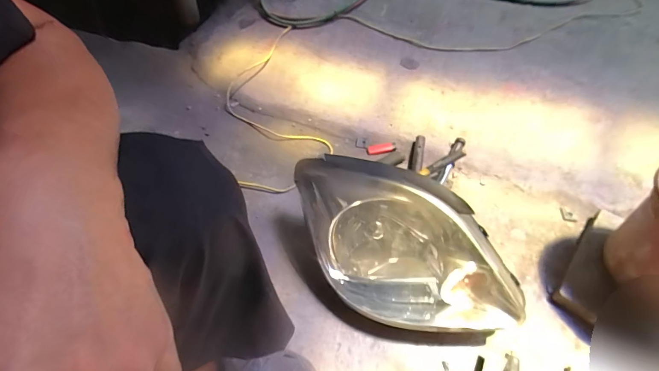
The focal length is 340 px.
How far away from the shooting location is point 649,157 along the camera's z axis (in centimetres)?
88.2

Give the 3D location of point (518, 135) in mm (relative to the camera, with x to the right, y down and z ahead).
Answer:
(516, -137, 925)

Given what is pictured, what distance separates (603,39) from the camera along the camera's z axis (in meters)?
1.082

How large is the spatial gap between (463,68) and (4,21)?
3.435 feet

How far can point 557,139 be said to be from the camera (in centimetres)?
92.0

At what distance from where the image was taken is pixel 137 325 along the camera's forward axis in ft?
0.503

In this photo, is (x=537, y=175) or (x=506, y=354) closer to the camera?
(x=506, y=354)

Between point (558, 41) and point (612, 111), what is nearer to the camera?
point (612, 111)

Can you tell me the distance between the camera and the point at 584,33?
3.570 feet

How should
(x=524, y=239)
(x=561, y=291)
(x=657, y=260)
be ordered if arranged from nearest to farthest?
(x=657, y=260) → (x=561, y=291) → (x=524, y=239)

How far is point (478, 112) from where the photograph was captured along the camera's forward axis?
0.967m

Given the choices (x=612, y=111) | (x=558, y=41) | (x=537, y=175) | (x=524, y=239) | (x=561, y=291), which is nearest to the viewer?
(x=561, y=291)

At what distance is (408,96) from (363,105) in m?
0.137

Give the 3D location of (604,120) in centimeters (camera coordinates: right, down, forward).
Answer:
(77.6, -18.4, 95.4)

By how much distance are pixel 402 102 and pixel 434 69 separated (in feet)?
0.554

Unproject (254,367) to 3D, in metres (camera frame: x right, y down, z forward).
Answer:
(-0.120, 0.289, 0.537)

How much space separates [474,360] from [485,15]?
107.7 cm

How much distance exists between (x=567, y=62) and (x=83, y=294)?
1296mm

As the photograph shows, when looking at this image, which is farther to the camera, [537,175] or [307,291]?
[537,175]

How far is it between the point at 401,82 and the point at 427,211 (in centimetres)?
57.9

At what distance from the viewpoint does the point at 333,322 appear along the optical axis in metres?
0.635

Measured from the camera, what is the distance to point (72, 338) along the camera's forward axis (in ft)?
0.432

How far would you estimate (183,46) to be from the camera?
3.863 feet
